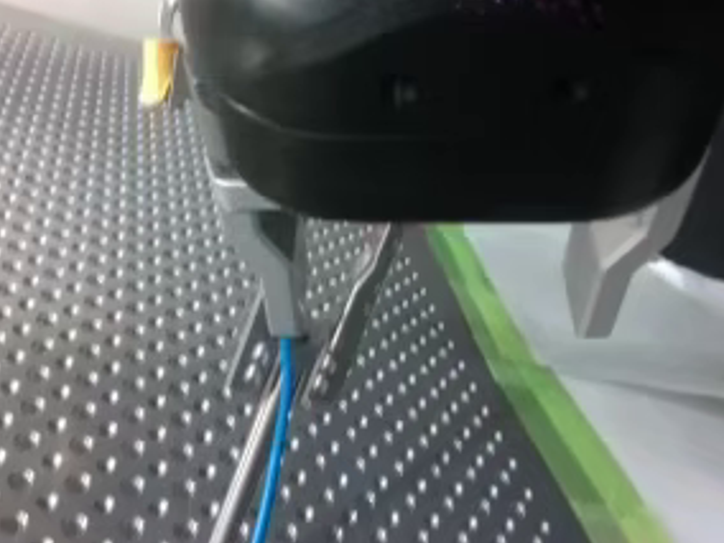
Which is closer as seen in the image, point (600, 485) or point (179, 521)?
point (179, 521)

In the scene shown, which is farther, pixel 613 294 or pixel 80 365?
pixel 80 365

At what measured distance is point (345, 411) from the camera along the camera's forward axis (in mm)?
392

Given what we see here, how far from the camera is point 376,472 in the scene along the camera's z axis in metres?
0.36

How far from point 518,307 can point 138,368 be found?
0.979ft

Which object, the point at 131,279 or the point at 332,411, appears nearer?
the point at 332,411

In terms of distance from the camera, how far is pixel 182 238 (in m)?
0.48

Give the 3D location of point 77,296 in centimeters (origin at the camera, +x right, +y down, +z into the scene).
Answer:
(-14.3, 1.3, 39.5)

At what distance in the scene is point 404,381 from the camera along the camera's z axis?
431mm

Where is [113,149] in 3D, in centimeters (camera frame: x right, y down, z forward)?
(-17.5, -8.6, 55.3)

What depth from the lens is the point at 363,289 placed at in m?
0.20

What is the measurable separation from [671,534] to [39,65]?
22.53 inches

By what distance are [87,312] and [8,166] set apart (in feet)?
0.49

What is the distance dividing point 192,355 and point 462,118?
12.73 inches

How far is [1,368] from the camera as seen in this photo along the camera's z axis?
1.099 feet

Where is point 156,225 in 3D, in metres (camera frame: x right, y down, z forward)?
(-0.127, -0.028, 0.483)

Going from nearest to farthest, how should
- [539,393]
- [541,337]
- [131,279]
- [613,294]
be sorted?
[613,294]
[131,279]
[539,393]
[541,337]

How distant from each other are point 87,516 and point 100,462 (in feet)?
0.09

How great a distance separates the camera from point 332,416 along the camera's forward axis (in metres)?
0.38

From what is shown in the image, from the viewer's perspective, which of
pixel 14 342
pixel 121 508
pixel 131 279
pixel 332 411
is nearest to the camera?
pixel 121 508

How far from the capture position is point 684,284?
0.79 meters

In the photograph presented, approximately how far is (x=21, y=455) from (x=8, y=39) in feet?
1.57

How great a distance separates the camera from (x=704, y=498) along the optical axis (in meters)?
0.44
